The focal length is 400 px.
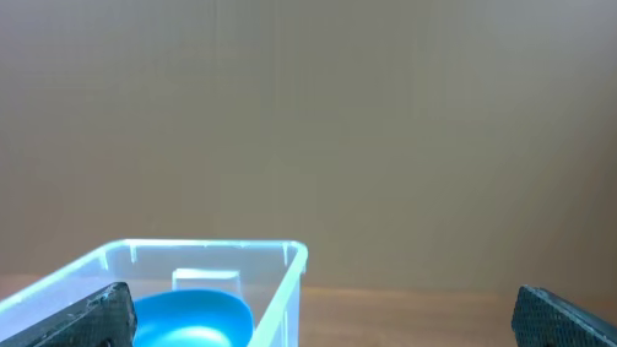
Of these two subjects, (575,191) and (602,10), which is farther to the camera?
(575,191)

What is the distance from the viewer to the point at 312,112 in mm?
599

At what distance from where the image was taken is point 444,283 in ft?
2.045

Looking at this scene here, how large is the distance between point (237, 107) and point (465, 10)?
14.13 inches

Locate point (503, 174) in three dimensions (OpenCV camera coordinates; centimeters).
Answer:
(28.5, 0.2, 56.2)

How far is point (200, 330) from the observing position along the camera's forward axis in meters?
0.485

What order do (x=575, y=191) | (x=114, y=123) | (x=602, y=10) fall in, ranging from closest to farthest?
1. (x=602, y=10)
2. (x=575, y=191)
3. (x=114, y=123)

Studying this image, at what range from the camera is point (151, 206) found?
70.3 cm

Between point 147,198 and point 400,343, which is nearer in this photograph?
point 400,343

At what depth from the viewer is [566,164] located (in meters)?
0.539

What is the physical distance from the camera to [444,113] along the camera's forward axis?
557mm

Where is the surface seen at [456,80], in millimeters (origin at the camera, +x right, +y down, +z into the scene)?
(209, -131, 541)

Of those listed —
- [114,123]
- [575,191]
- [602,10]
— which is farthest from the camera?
[114,123]

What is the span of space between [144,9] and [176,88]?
0.418 feet

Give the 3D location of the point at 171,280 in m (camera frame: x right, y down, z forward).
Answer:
(-0.177, 0.138, 0.532)

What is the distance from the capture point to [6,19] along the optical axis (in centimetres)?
67.2

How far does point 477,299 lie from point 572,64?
0.355 meters

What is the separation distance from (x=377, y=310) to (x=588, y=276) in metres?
0.323

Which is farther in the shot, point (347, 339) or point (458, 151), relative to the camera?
point (458, 151)

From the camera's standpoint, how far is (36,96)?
696 millimetres

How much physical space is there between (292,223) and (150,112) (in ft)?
0.960

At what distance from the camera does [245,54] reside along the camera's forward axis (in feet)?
1.961

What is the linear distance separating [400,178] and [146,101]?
42.2 centimetres
